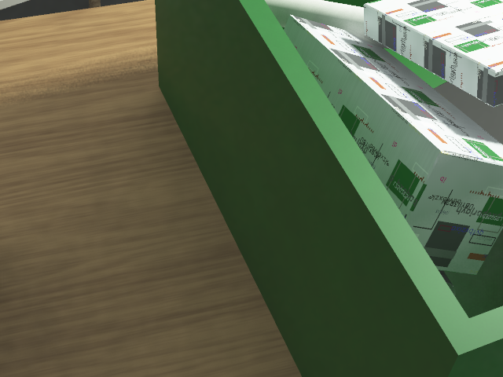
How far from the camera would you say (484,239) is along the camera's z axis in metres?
0.501

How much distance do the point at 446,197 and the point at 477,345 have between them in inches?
4.55

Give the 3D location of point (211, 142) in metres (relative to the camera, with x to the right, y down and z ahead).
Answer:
(-0.030, -0.034, 0.654)

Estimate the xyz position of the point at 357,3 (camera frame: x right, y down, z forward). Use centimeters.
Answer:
(9.2, -15.9, 76.7)

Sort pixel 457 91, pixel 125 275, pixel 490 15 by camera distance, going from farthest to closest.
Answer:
pixel 457 91 → pixel 125 275 → pixel 490 15

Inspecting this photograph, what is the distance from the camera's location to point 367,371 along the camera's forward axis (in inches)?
18.87

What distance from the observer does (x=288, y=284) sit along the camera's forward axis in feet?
1.872

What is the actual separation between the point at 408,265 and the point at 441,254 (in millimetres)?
103

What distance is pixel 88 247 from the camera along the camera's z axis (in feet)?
2.162

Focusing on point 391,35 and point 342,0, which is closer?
point 391,35

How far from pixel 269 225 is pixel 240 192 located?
5.0 centimetres

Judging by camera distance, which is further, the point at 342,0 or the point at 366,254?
the point at 342,0

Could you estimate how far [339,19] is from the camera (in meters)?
0.629

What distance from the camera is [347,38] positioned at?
1.986ft

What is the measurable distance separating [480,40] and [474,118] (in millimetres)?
210

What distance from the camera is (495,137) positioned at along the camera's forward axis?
71.3 cm

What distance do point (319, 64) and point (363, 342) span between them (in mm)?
185

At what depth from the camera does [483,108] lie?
2.403 ft

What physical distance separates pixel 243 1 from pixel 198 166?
22.9 cm

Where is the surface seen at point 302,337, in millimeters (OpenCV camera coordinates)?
(33, 96, 574)

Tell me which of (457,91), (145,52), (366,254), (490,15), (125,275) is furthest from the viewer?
(145,52)

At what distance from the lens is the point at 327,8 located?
0.640 metres
